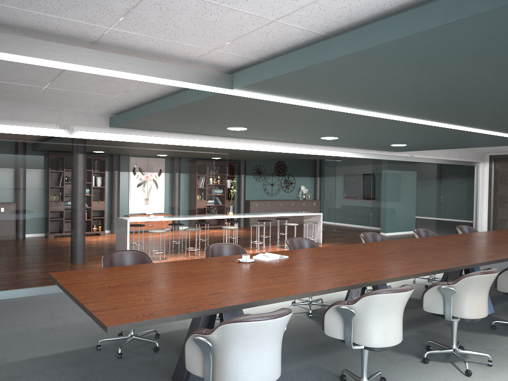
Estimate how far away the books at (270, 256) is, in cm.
388.7
